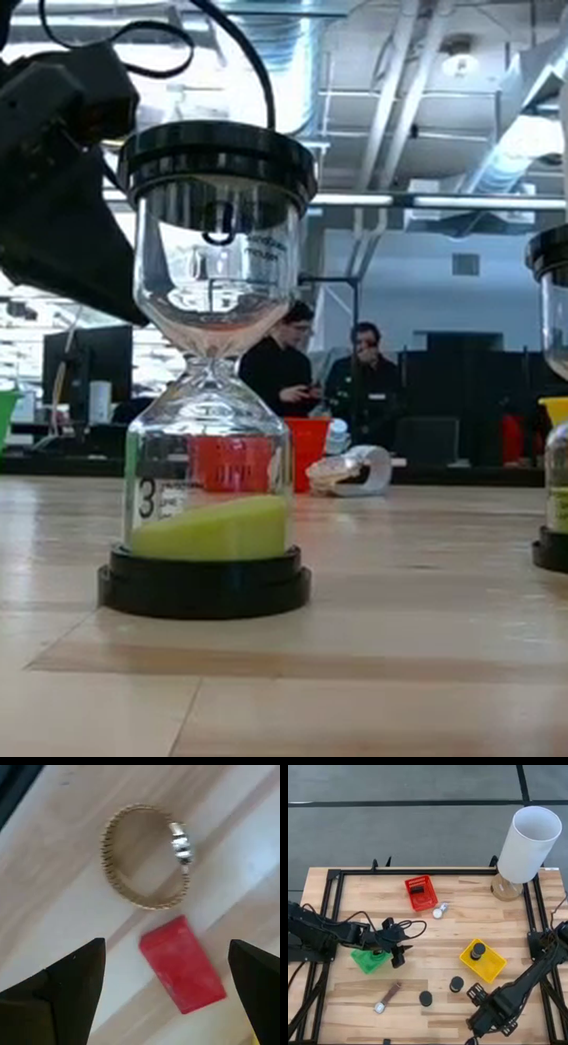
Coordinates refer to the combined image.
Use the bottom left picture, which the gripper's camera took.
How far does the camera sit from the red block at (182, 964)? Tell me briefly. Around 16.6 centimeters.
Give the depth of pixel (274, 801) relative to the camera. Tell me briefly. 14.3 centimeters or so.
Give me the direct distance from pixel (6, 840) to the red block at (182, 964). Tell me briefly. approx 13.8 centimeters
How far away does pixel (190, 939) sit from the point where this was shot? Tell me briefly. 16.4 centimeters.
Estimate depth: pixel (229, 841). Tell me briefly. The camera is 15.2 centimeters from pixel (229, 841).
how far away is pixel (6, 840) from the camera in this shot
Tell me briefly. Pixel (6, 840) sits about 16.1 centimeters away.
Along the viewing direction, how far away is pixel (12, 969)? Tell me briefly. That's 19.0 centimeters.
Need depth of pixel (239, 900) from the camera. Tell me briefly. Looks like 16.2 centimeters.
